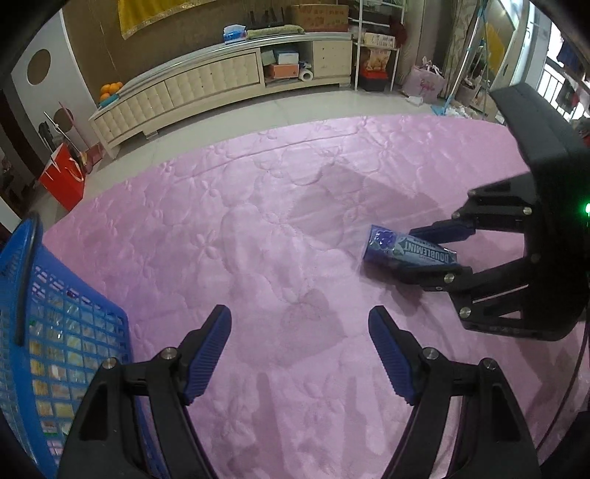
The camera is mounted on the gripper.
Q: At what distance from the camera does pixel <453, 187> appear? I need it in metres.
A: About 0.217 m
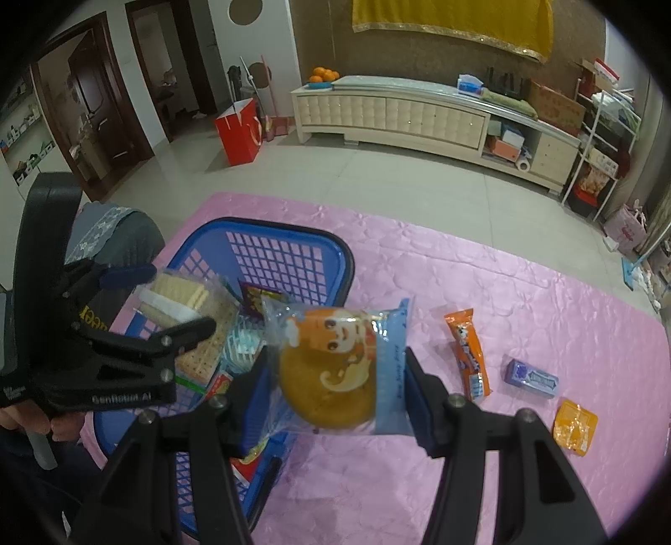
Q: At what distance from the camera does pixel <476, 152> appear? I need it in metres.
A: About 1.138 m
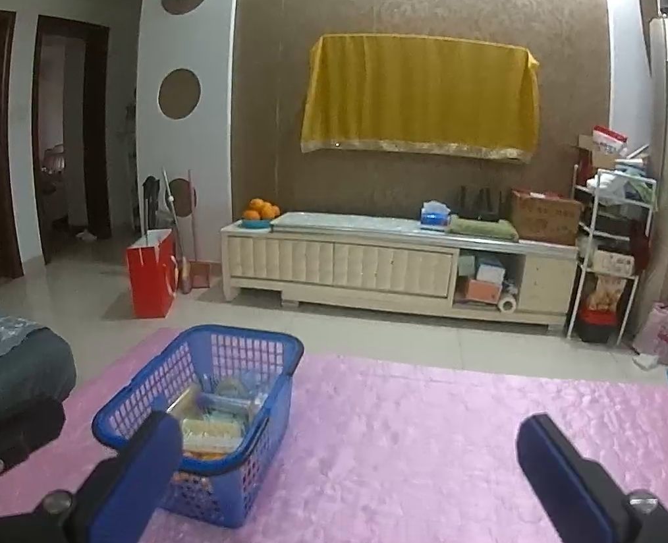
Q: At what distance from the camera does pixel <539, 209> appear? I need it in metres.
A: About 1.661 m
